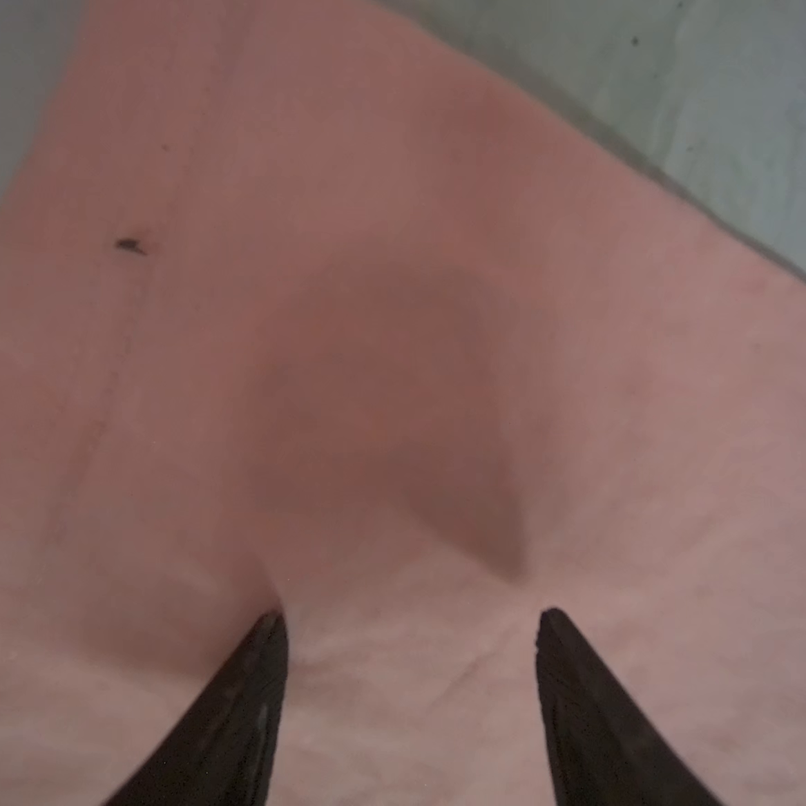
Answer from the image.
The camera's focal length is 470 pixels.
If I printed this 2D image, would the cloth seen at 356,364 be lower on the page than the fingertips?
no
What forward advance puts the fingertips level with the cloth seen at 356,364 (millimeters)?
about 22 millimeters
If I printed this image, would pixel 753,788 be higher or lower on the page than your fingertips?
lower
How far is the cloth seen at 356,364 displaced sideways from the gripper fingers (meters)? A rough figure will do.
left 0.01 meters
